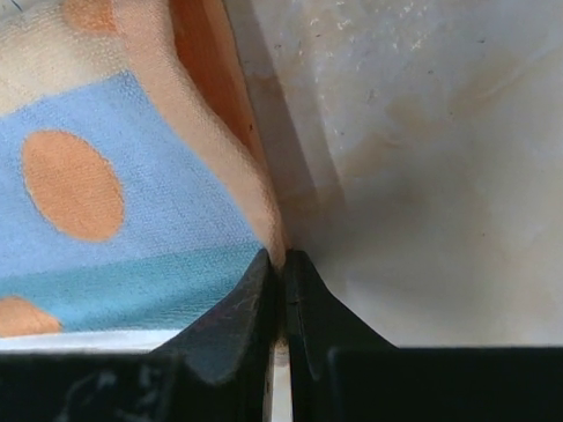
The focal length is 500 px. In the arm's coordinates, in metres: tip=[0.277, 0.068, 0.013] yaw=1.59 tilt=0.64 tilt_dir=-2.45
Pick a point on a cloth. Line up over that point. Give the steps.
Cloth: at (41, 198)
Where the gripper would land: (286, 258)
Error right in the image ≈ -0.097 m
Error up in the image ≈ 0.003 m
Image right, in the arm's axes = (cos(yaw), sin(yaw)) = (cos(1.59), sin(1.59)) = (-0.019, 1.000)
Image up, in the arm's axes = (-sin(yaw), cos(yaw)) = (-1.000, -0.019)
Move = error right * image right + error up * image up = -0.097 * (-0.019, 1.000) + 0.003 * (-1.000, -0.019) = (-0.001, -0.097) m
Goal = tip + move = (0.277, 0.068) + (-0.001, -0.097) = (0.276, -0.029) m
Distance to move = sqrt((-0.001)^2 + (-0.097)^2) = 0.097 m
Already lined up (within 0.02 m)? 0.097 >= 0.02, so no
